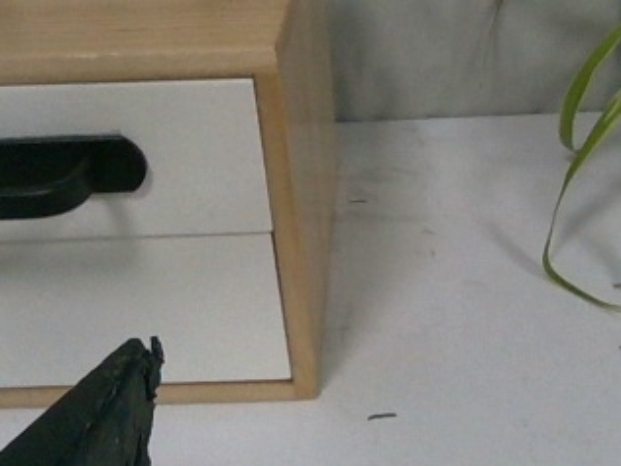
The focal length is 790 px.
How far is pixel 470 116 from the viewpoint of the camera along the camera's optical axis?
0.722 m

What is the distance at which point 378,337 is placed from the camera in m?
0.496

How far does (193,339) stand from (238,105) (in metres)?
0.149

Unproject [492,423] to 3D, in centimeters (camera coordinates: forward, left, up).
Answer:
(43.3, -10.0, -10.4)

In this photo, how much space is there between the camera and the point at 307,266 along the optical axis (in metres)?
0.404

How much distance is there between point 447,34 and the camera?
0.662 m

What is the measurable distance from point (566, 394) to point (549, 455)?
0.045 m

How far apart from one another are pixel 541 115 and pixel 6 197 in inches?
20.48

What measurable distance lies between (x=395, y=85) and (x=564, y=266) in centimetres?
24.9

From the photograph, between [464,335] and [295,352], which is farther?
[464,335]

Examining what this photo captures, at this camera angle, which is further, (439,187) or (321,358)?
(439,187)

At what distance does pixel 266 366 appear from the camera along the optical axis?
0.441 metres

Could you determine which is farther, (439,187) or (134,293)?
(439,187)

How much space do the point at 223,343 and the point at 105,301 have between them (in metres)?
0.065

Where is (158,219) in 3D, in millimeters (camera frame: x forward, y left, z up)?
(378, 71, 7)

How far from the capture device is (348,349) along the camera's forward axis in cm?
49.0

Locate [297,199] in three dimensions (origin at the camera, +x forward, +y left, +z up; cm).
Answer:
(37.5, 0.5, 1.6)

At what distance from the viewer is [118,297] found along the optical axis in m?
0.412

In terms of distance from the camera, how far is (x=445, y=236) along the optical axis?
22.73 inches

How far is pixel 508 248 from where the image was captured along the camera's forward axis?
0.557 m

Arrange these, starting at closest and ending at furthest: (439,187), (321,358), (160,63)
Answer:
1. (160,63)
2. (321,358)
3. (439,187)

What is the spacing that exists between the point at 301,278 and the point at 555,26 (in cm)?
38.7

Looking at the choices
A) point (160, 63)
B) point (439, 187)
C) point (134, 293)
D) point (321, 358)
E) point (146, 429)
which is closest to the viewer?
point (146, 429)
